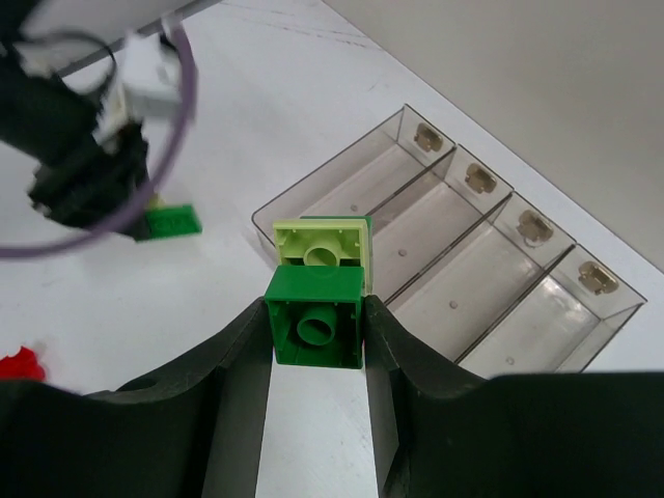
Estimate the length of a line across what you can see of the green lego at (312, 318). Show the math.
True size: about 3.5 cm
Edges: (312, 366), (314, 266)
Apparent size = sqrt((314 - 312)^2 + (366 - 266)^2) = 100 px
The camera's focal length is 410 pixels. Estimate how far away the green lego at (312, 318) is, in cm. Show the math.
Depth = focal length * true size / apparent size = 410 * 3.5 / 100 = 14.3 cm
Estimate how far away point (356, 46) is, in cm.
60.4
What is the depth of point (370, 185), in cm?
50.1
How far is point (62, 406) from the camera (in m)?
0.038
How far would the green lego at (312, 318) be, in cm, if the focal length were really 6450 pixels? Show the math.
Depth = focal length * true size / apparent size = 6450 * 3.5 / 100 = 225.8 cm
